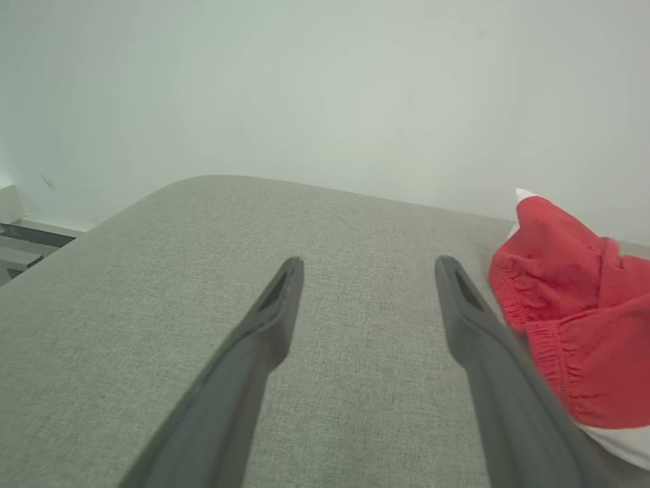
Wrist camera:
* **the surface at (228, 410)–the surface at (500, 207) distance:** 0.641 m.
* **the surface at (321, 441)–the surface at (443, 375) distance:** 0.088 m.
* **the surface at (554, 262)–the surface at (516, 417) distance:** 0.228 m.
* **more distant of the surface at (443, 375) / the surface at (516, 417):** The surface at (443, 375).
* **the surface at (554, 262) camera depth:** 0.237 m.
